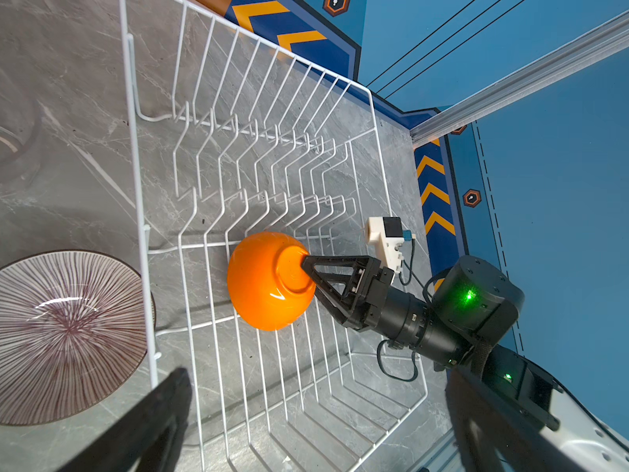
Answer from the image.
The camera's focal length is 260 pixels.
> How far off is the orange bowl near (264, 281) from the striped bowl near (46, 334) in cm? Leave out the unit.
18.9
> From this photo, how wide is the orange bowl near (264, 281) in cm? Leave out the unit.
8.8
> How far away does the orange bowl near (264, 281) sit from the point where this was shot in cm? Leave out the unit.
28.5
